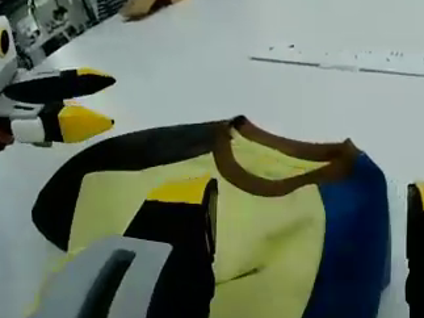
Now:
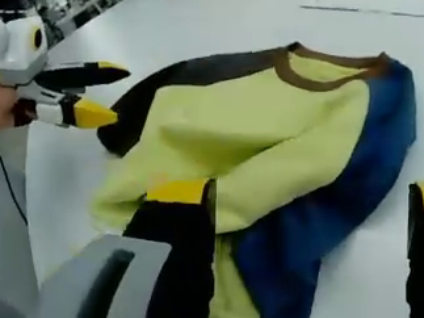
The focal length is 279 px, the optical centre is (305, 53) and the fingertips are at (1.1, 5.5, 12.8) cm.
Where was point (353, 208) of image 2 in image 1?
out of view
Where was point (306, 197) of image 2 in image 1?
out of view
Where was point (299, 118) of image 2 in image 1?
[244, 241]
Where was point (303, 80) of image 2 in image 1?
[248, 176]
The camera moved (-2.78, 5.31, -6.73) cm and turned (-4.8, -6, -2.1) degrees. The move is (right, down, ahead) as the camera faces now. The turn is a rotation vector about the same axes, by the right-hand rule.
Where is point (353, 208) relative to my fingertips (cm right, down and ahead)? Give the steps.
In image 1: out of view, so can't triangulate
Depth by eye ≈ 14.3 cm
Right of the camera ≈ 2.8 cm
Down from the camera ≈ 9.0 cm
Offset = (right, down, depth) - fingertips = (2.8, 9.0, 14.3) - (1.1, 5.5, 12.8) = (1.7, 3.5, 1.5) cm
Would the fingertips close on that exact spot? no
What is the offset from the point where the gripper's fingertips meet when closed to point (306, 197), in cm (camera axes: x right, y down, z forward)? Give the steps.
In image 1: out of view, so can't triangulate
Depth by eye ≈ 14.6 cm
Right of the camera ≈ 0.1 cm
Down from the camera ≈ 8.3 cm
Offset = (right, down, depth) - fingertips = (0.1, 8.3, 14.6) - (1.1, 5.5, 12.8) = (-1.0, 2.8, 1.8) cm
Would the fingertips close on that exact spot? no
